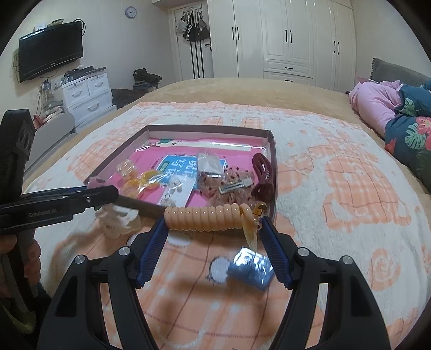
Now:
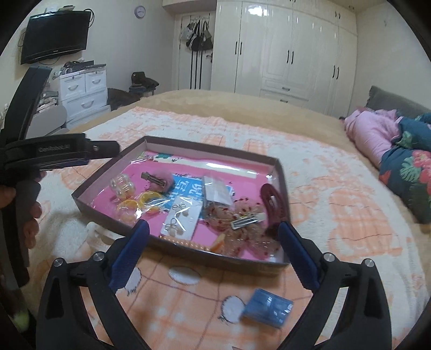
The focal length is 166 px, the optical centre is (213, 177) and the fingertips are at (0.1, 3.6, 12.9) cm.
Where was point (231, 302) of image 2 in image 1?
[219, 262]
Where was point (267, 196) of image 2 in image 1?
[258, 165]
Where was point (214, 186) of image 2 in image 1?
[206, 159]
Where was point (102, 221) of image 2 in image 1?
[110, 200]
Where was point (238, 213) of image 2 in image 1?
[227, 180]
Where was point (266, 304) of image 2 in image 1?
[251, 266]
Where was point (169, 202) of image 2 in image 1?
[167, 177]
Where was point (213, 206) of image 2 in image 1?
[204, 176]
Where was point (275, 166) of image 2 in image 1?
[268, 137]
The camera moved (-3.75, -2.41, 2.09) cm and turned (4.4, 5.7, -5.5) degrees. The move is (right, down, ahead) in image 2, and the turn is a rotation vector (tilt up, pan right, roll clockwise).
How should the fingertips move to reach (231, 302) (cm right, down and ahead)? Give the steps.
Match in image 1: (219, 262)
Lens distortion: too large to triangulate
Depth by eye: about 13.2 cm
Right of the camera: about 1.8 cm
Down from the camera: about 12.7 cm
Offset = (right, down, depth) - fingertips = (1.8, 12.7, 13.2) - (0.1, 3.6, 12.9) = (1.7, 9.1, 0.3) cm
If I closed now, would that point be between the fingertips? no
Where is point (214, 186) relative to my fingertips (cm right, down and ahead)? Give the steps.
Match in image 1: (206, 159)
Lens distortion: small
With the camera's turn undone = (206, 159) rotated by (-4.4, -5.7, 5.5) degrees = (191, 170)
Parallax in x = 191 - 214 = -23 px
Pixels from centre = 191 - 213 = -22 px
Depth = (focal length * move right - pixels from centre * move ahead) / parallax = (166 * (-3.75) - (-22) * 2.09) / (-23) = (-622.5 - (-45.98)) / (-23) = -576.52 / (-23) = 25.1 cm
Right of the camera: about 0.0 cm
Down from the camera: about 1.4 cm
Offset = (right, down, depth) - fingertips = (0.0, 1.4, 25.1) - (0.1, 3.6, 12.9) = (-0.1, -2.2, 12.2) cm
If I closed now, would that point be between the fingertips? no
